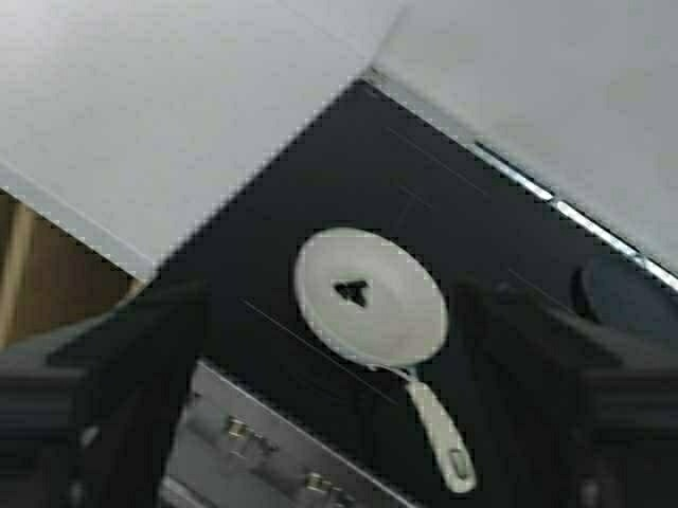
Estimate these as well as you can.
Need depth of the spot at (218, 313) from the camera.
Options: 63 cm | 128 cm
63 cm
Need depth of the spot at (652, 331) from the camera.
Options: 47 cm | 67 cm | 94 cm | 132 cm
94 cm
